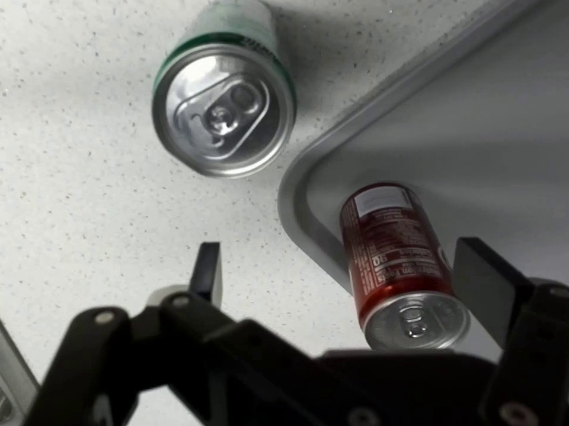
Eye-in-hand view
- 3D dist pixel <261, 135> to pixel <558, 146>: 221 millimeters
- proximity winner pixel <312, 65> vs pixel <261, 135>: pixel <261, 135>
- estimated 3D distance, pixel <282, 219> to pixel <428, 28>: 145 millimeters
